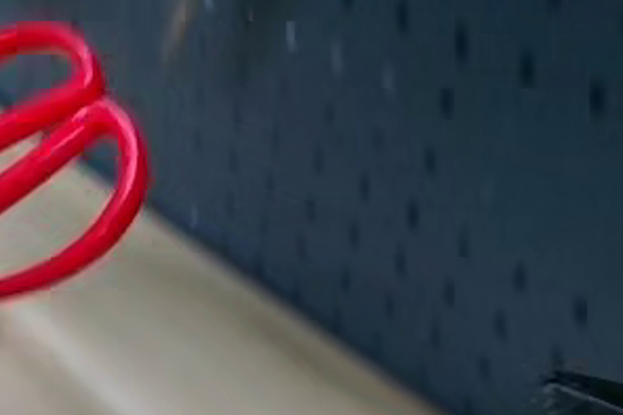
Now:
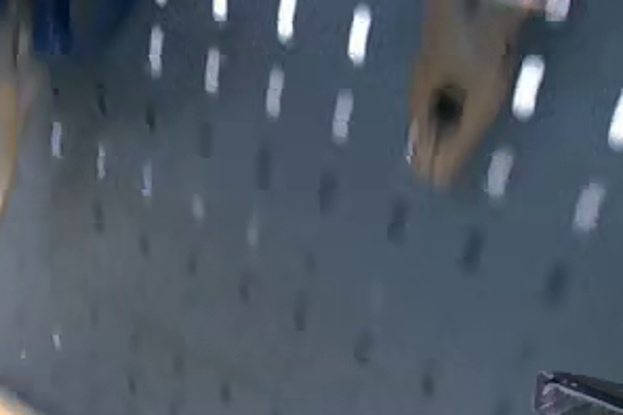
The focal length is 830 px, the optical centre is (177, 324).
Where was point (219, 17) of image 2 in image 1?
out of view
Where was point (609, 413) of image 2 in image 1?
on the gripper
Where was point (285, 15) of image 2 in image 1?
out of view
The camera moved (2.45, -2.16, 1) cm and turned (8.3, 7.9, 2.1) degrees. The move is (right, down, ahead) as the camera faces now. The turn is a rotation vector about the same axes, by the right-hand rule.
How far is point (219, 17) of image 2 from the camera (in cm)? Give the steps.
Match in image 1: out of view, so can't triangulate
Estimated depth ≈ 23.4 cm
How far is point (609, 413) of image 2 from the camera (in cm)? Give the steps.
Match in image 1: it moves with the camera, so can't triangulate
Estimated depth ≈ 9.0 cm
